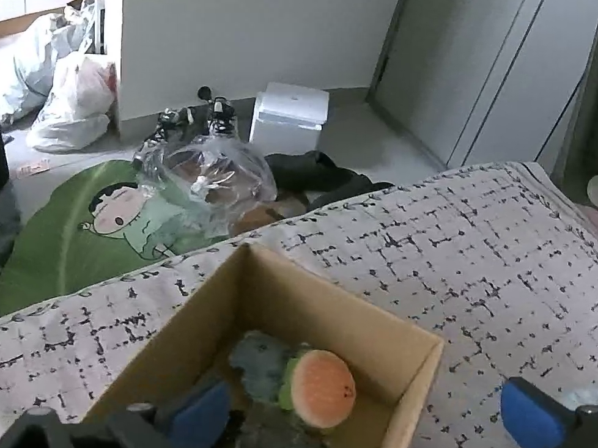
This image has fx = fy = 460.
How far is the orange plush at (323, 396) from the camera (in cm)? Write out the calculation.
Physical span ≈ 5.7 cm
Edge pixels: (323, 350), (323, 431)
Apparent span = 431 - 350 = 81 px
Distance = focal length × physical span / apparent span = 460 × 5.7 / 81 = 32.4 cm
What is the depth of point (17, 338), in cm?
27.7
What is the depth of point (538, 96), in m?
1.098
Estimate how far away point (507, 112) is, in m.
1.193
